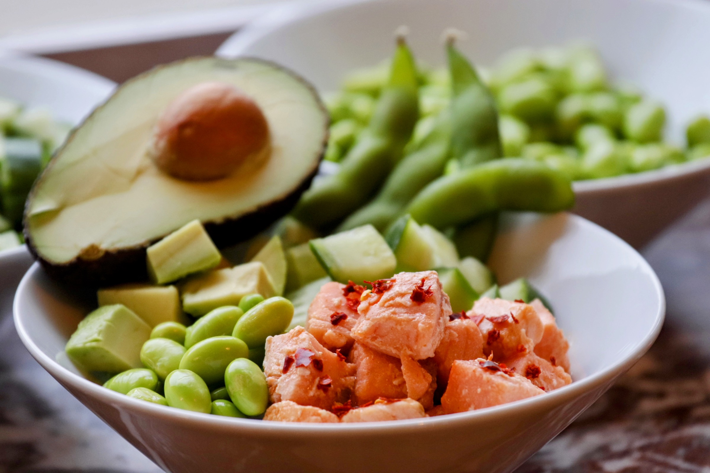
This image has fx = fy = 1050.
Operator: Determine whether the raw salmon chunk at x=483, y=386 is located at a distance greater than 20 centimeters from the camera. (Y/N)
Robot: Y.
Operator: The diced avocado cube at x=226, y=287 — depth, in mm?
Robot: About 286 millimeters from the camera.
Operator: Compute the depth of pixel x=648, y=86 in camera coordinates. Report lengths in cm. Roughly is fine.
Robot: That's 48 centimeters.
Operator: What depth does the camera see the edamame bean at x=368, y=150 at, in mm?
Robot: It's roughly 362 millimeters from the lens.
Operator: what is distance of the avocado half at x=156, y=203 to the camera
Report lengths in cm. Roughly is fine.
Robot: The depth is 30 centimeters.
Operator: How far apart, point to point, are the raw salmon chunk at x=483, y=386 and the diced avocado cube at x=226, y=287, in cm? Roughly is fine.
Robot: Looks like 8 centimeters.
